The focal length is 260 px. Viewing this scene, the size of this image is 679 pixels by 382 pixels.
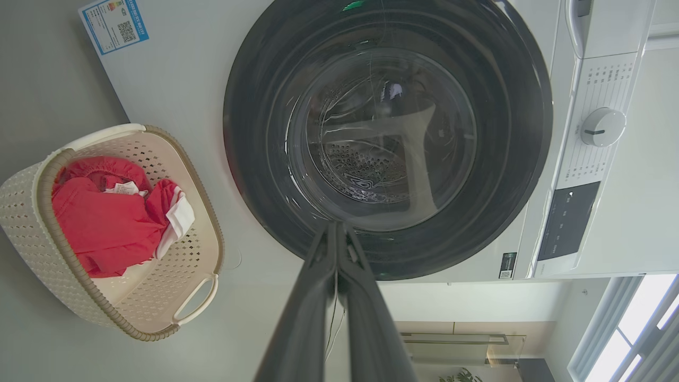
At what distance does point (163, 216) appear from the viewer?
361 millimetres
